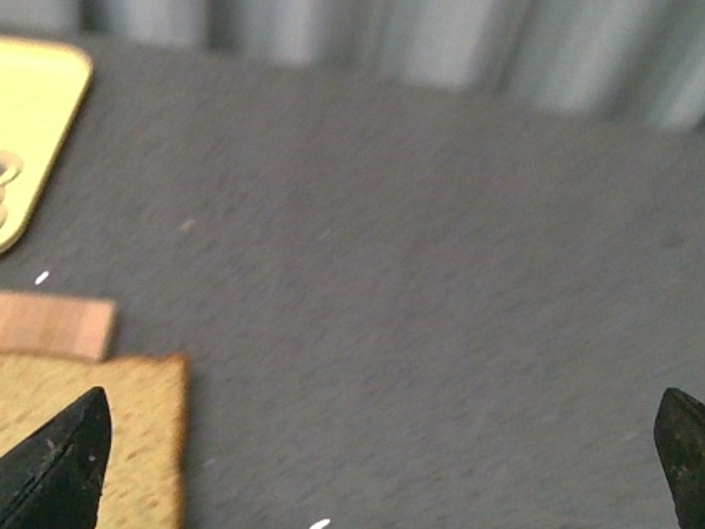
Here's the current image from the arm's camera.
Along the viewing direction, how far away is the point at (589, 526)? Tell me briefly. Maybe 13.1 in.
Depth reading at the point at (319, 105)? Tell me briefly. It's roughly 20.9 in from the lens.
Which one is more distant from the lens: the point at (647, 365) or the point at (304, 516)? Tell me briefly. The point at (647, 365) is the farther one.
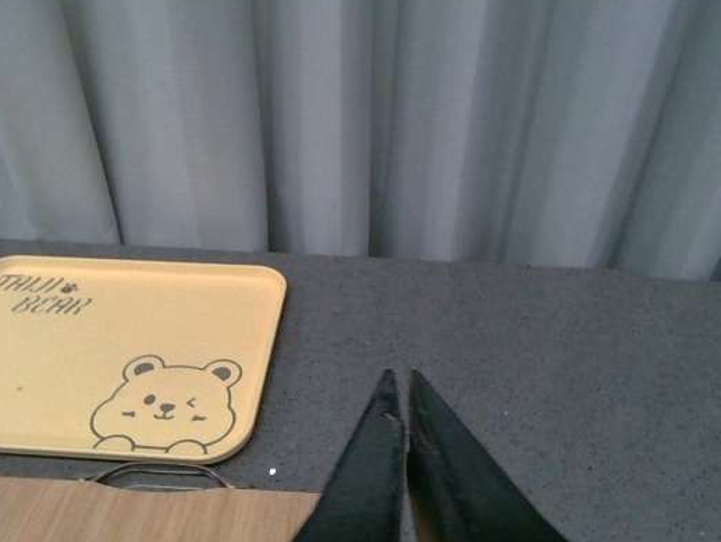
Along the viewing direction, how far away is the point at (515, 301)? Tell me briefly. Maybe 21.2 in.
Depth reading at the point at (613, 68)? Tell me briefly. It's roughly 19.4 in from the lens.
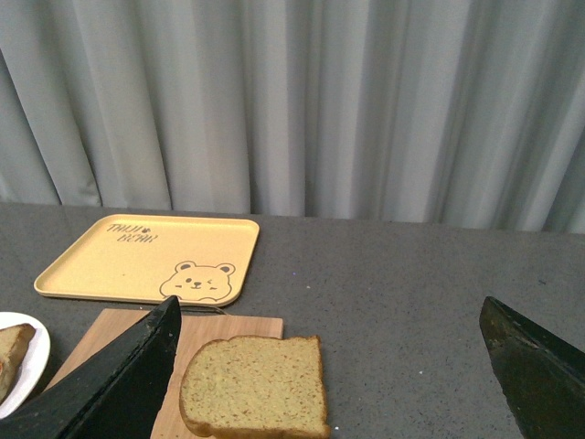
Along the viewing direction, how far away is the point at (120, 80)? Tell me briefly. Maybe 23.2 in.
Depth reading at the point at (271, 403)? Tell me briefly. It's roughly 13.9 in from the lens.
